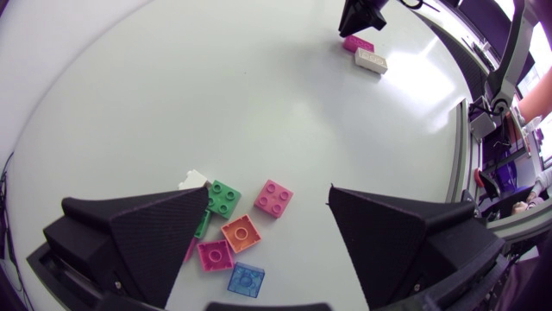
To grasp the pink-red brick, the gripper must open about 0.031 m.
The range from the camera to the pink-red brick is 0.199 m.
